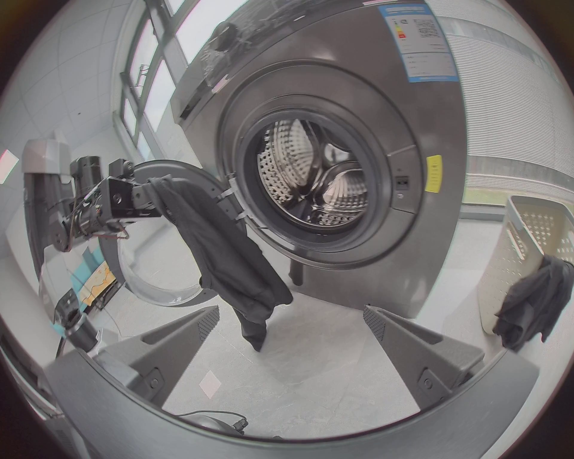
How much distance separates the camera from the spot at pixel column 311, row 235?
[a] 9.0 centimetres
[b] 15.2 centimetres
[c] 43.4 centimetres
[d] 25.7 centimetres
[c]

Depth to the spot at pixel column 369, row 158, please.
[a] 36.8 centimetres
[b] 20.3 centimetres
[b]

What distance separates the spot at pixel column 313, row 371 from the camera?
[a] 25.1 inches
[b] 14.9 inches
[b]

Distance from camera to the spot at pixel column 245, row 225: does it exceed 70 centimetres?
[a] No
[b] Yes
[a]

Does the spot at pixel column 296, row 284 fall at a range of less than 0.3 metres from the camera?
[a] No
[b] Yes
[a]

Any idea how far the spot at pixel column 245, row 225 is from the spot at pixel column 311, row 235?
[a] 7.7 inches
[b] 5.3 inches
[a]

